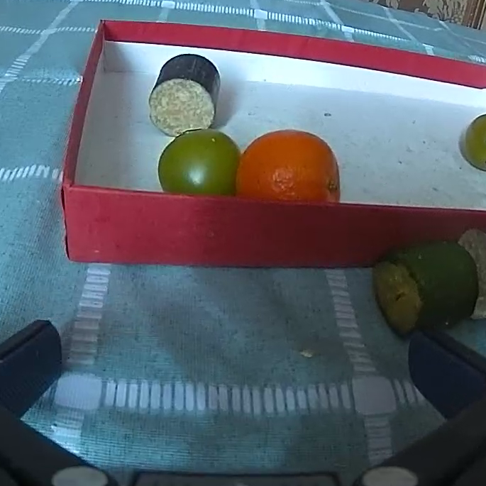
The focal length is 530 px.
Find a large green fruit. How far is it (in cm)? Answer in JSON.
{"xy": [199, 162], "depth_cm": 19.9}
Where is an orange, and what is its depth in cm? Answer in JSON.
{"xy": [286, 176], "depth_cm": 18.7}
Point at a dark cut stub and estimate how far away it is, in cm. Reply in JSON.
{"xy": [186, 91], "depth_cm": 25.3}
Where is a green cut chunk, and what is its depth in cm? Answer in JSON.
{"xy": [427, 284], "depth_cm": 16.7}
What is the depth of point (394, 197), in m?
0.256
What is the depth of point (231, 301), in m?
0.183
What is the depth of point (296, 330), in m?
0.176
